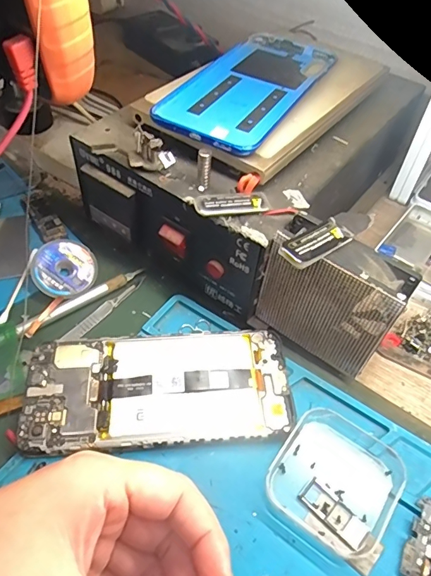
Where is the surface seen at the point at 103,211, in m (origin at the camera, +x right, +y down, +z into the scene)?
(-0.083, -0.057, 0.331)

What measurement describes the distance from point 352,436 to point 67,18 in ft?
0.90

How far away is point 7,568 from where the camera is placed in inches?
5.97

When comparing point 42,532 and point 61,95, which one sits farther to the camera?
point 61,95

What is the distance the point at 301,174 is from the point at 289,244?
77mm

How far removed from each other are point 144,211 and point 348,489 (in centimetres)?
21.2

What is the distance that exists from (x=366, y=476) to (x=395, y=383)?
0.07 m

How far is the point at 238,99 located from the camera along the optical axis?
0.31 m

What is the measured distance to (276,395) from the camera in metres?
0.28

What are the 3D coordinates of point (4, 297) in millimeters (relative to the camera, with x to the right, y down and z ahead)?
(-152, 7, 321)

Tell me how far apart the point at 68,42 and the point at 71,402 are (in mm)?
197

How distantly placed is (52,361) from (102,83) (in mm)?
337

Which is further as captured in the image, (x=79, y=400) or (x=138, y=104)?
(x=138, y=104)

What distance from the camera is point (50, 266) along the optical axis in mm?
331

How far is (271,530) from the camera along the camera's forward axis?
23.7 centimetres

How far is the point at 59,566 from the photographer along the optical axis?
0.16m

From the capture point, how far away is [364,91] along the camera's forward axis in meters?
0.35

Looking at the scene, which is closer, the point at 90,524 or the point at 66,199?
the point at 90,524

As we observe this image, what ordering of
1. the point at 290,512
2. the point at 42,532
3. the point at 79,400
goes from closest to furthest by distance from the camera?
1. the point at 42,532
2. the point at 290,512
3. the point at 79,400

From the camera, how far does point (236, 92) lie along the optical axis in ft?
1.05

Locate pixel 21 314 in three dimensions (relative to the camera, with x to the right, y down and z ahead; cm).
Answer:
(-13.9, 1.9, 31.9)

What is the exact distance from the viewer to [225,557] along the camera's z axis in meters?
0.18

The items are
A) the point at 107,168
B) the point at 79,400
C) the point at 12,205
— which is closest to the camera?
the point at 79,400
